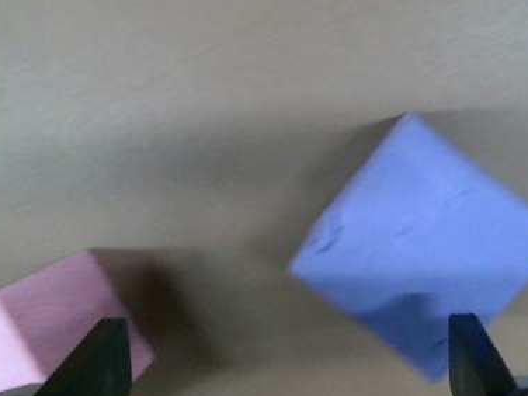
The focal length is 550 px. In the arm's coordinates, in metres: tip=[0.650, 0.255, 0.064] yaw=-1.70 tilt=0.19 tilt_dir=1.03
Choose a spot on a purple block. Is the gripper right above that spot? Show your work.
Purple block: pixel (424, 236)
Going straight down, the gripper lands at: (326, 258)
Error right in the picture ≈ 0.040 m
Error up in the picture ≈ 0.024 m
Picture right, in the arm's axes = (cos(yaw), sin(yaw)) = (cos(-1.70), sin(-1.70)) = (-0.129, -0.992)
Picture up, in the arm's axes = (-sin(yaw), cos(yaw)) = (0.992, -0.129)
Move = error right × picture right + error up × picture up = 0.040 × (-0.129, -0.992) + 0.024 × (0.992, -0.129) = (0.019, -0.043) m
New position = tip + move = (0.650, 0.255) + (0.019, -0.043) = (0.669, 0.212) m
Length of the move = √(0.019² + (-0.043)²) = 0.047 m
Lined up (within 0.02 m)? 0.047 ≥ 0.02, so no
